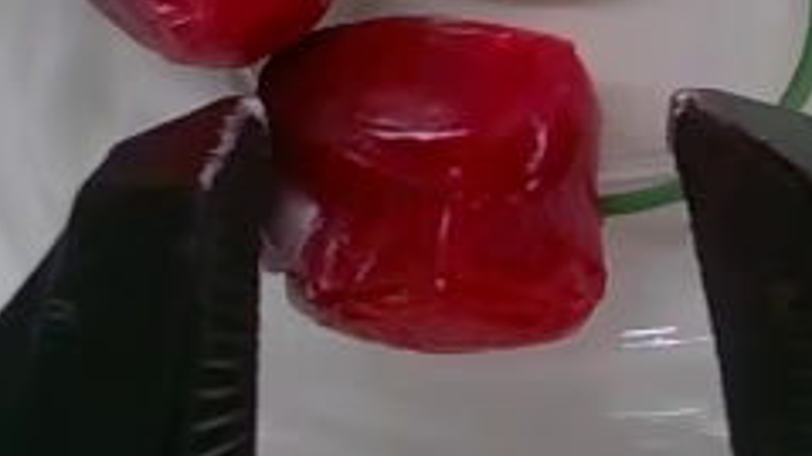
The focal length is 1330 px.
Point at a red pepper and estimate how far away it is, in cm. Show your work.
Pixel: (433, 144)
Edges: (426, 20), (440, 353)
Apparent span = sqrt((440 - 426)^2 + (353 - 20)^2) = 333 px
Physical span: about 2.7 cm
Depth = focal length * physical span / apparent span = 1330 * 2.7 / 333 = 10.8 cm
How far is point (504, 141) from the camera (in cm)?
10.0
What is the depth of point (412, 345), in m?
0.107
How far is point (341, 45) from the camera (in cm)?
10.5
